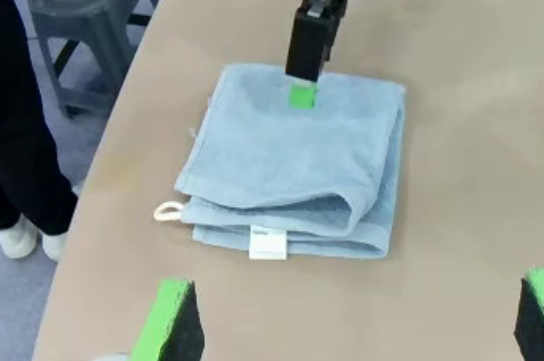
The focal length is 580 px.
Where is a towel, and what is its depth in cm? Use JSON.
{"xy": [308, 173], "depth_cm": 51.2}
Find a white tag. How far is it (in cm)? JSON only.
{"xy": [267, 244], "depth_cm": 47.1}
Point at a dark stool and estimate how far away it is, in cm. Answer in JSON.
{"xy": [83, 2], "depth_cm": 128.0}
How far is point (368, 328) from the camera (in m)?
0.436
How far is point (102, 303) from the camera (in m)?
0.434
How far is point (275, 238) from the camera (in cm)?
47.5
